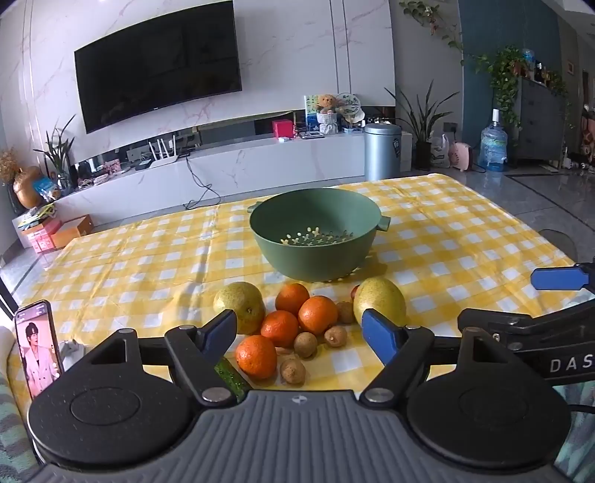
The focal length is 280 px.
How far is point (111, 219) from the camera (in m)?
1.676
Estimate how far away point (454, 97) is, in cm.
194.2
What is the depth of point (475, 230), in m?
0.470
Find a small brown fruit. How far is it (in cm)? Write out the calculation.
Pixel: (335, 336)
Endpoints: (324, 338), (347, 335)
Apparent size = √((347 - 324)² + (338 - 335)²) = 23 px
Actual size ≈ 2.5 cm
Distance = focal length × actual size / apparent size = 280 × 2.5 / 23 = 30.4 cm
